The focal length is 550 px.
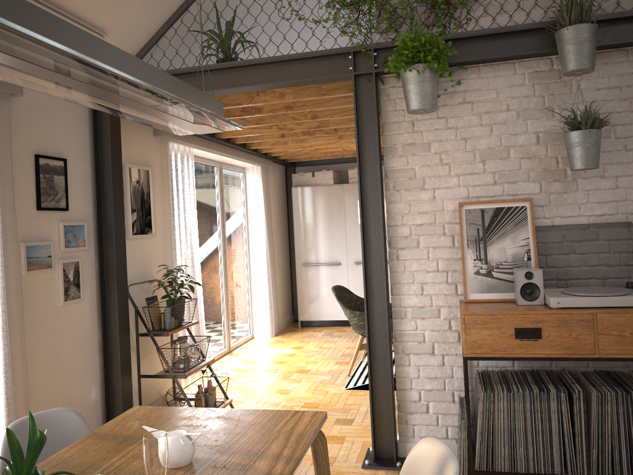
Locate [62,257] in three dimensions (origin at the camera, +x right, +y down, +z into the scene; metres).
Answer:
(-1.60, 0.27, 3.45)

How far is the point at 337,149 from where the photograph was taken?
6.95 meters

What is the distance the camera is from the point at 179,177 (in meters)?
4.92

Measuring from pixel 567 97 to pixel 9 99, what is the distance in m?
3.14

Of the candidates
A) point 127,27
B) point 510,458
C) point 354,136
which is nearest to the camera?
point 510,458

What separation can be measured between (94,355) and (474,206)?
2.67m

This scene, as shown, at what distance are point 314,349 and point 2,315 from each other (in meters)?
4.00

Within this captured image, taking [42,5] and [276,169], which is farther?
[276,169]

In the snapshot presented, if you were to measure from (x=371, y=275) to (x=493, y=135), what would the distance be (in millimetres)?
1104

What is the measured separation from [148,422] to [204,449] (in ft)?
1.28

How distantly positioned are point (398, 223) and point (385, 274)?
12.9 inches

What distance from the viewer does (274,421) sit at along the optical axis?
77.1 inches

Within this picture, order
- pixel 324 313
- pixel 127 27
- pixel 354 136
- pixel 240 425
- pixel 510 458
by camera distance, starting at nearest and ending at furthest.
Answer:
pixel 240 425
pixel 510 458
pixel 127 27
pixel 354 136
pixel 324 313

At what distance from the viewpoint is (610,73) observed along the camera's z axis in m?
3.08

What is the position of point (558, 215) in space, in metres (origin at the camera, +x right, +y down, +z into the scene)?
(1.39, 0.01, 3.14)

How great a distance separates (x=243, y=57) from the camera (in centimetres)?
483

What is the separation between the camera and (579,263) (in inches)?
122

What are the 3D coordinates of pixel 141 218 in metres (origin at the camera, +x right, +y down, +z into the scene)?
(-1.38, 0.03, 4.32)

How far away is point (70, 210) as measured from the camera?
354 centimetres

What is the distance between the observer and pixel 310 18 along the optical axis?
5136mm

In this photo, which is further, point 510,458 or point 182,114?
point 510,458

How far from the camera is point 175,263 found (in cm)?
478
